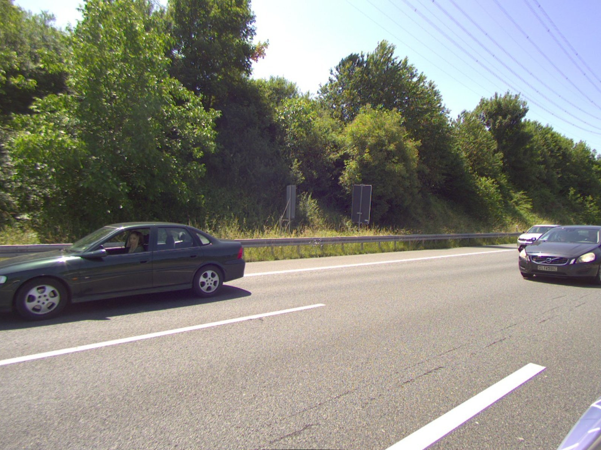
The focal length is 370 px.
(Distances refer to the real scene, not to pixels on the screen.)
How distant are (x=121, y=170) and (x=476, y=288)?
13894mm

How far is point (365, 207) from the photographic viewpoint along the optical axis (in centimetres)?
2020

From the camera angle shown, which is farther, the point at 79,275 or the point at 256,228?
the point at 256,228

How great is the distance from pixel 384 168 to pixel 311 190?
4747 mm

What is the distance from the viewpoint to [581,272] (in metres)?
8.92

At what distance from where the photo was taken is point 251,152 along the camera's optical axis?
2181 centimetres

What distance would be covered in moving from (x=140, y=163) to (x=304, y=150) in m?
12.2

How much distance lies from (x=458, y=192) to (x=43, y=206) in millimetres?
32638

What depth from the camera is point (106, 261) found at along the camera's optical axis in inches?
238

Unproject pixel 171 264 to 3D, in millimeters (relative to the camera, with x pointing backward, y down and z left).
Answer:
(-6695, 677, 2296)

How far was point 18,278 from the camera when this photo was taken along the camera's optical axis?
5.40 metres

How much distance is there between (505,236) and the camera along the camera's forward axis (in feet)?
91.6

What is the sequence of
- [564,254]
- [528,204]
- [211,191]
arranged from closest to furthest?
[564,254] < [211,191] < [528,204]

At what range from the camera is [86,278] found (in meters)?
5.86

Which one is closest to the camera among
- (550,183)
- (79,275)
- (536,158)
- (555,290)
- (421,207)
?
(79,275)

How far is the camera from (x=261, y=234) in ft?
59.1

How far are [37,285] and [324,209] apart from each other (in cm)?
1874

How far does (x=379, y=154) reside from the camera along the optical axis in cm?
2303

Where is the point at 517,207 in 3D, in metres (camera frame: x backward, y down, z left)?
(-41.76, -1.96, -24.43)

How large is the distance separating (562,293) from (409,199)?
17.6 metres

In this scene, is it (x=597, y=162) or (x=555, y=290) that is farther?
(x=597, y=162)

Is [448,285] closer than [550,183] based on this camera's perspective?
Yes

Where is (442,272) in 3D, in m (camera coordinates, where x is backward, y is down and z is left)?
(-11.04, 1.35, -4.21)
